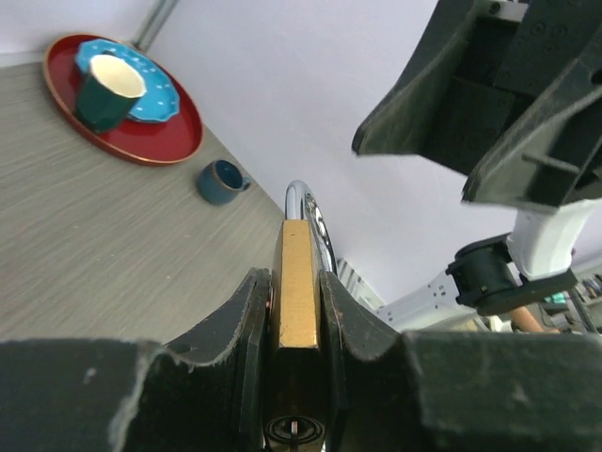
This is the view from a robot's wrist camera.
Along the camera's viewing axis, point (376, 211) is 89.6 centimetres out.
The range from the camera to point (296, 17) is 74.4 centimetres.
Straight-line distance, point (231, 137) to point (184, 75): 18.0 centimetres.
The straight-line distance between point (296, 17) and point (212, 321) is 79.4 centimetres.
Seen from the camera, point (212, 321) lies at a depth of 9.0 centimetres.
